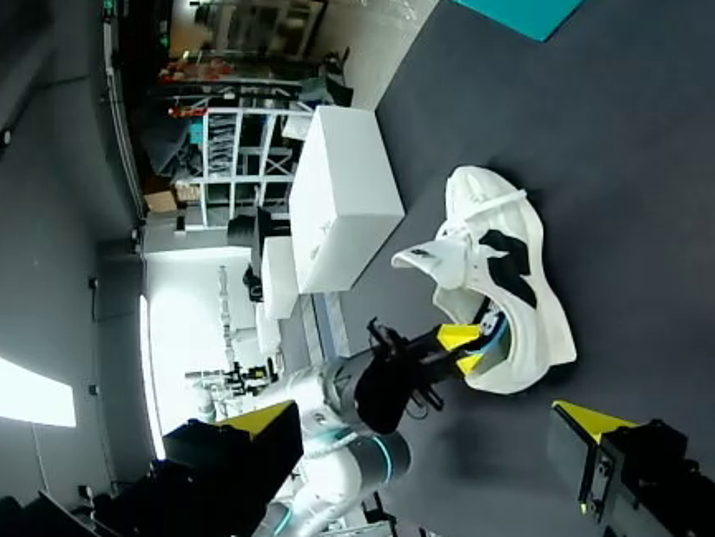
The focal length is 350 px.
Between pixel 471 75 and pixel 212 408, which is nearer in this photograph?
pixel 471 75

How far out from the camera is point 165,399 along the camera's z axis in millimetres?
3999

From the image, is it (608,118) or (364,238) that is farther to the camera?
(364,238)

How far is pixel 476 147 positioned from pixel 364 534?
225.9 cm

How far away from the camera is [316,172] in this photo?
2.368 ft

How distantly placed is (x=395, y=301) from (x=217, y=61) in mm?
3487

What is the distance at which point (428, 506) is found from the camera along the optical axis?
0.64 meters

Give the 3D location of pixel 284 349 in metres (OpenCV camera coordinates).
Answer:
(-0.511, 0.543, 2.306)

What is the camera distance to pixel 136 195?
435.1 cm

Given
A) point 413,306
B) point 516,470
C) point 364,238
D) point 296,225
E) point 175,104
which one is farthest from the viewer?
point 175,104

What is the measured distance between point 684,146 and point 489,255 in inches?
9.20

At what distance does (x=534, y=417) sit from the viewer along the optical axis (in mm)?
373

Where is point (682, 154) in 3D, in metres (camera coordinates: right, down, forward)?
(0.275, -0.107, 0.190)

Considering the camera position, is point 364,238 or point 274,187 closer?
point 364,238

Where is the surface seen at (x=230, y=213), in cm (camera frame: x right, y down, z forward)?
(-187.7, -78.7, 479.7)

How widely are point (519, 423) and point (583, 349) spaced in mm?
157

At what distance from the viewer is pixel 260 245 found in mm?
3736

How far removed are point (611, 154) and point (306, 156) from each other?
687 mm

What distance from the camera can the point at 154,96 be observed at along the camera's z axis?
2643mm

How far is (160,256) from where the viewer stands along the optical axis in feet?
15.46

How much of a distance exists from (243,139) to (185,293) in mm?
2284

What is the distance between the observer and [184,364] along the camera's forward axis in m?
4.24

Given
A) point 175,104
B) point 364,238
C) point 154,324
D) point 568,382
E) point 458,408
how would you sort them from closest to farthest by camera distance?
1. point 568,382
2. point 458,408
3. point 364,238
4. point 175,104
5. point 154,324
